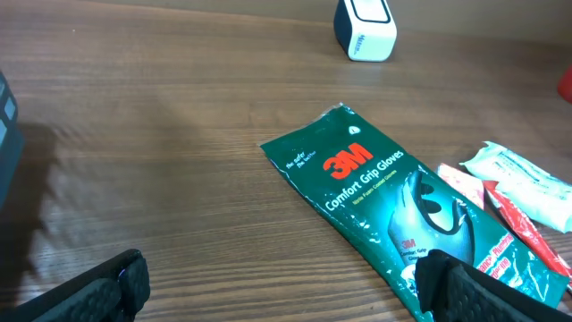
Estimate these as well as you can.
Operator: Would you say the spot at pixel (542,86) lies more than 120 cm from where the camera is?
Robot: no
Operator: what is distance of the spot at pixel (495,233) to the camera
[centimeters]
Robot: Looks like 26.6 cm.
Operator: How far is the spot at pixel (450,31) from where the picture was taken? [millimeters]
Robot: The depth is 707 mm.
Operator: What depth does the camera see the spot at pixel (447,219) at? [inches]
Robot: It's 11.0 in away.
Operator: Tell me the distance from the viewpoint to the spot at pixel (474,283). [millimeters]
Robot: It's roughly 71 mm from the lens.
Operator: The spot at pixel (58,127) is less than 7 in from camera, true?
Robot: no
